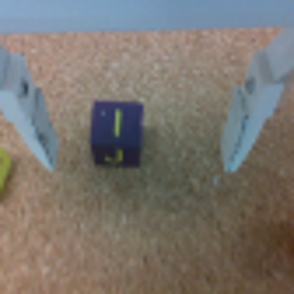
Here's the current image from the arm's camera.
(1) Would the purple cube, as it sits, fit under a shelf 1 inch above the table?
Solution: no
